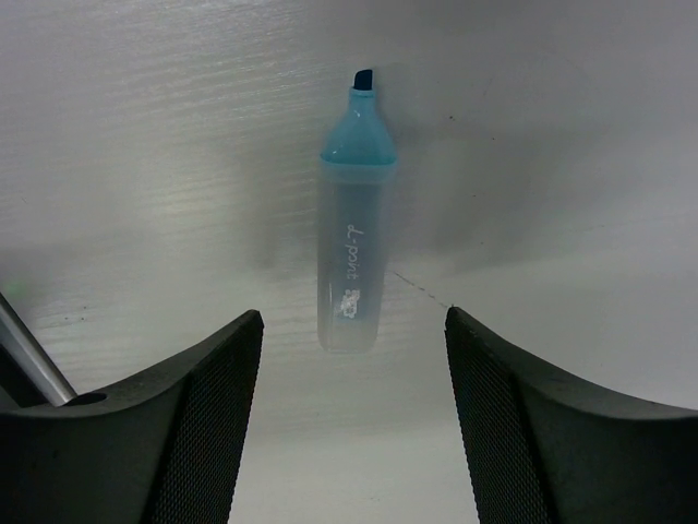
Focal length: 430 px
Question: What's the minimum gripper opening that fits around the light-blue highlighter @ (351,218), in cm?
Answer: 2.1 cm or so.

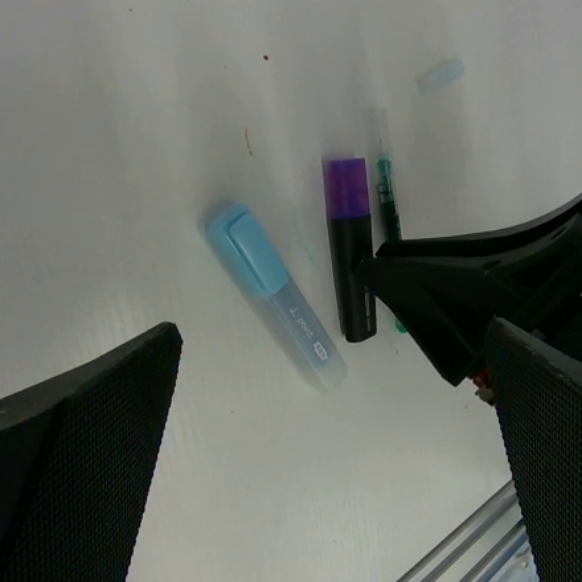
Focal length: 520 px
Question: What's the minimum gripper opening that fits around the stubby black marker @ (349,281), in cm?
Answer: 2.3 cm or so.

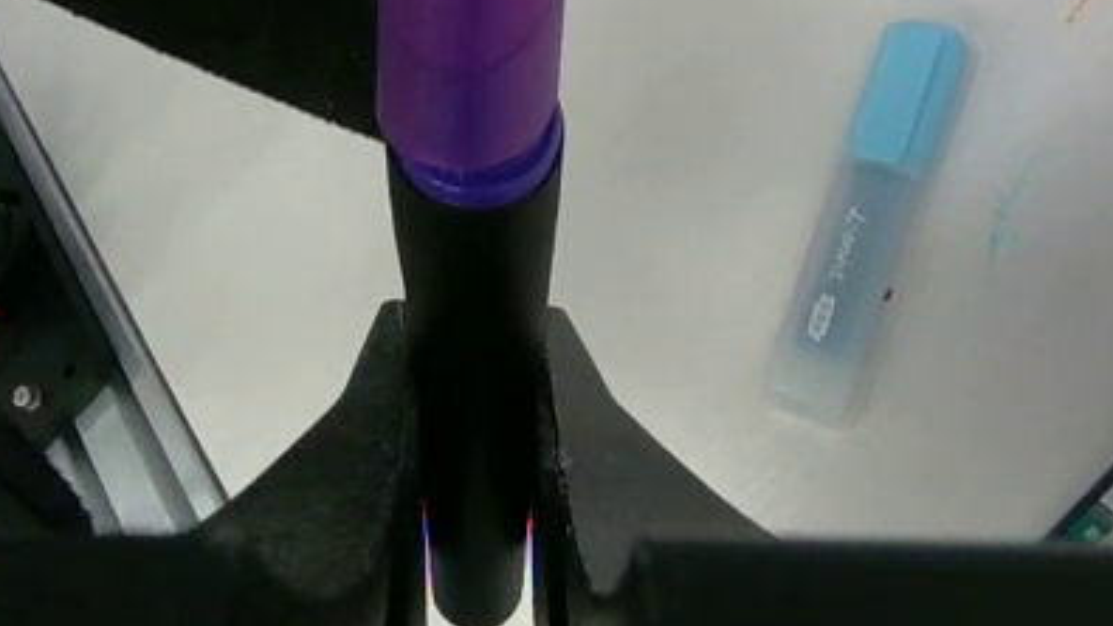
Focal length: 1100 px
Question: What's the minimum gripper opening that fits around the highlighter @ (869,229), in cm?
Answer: 2.3 cm or so.

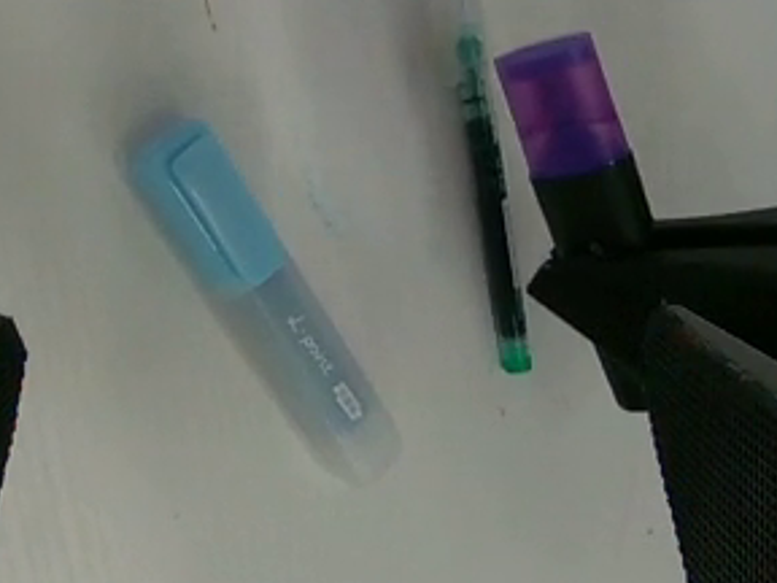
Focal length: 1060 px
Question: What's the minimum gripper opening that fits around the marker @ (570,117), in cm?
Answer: 2.6 cm or so.

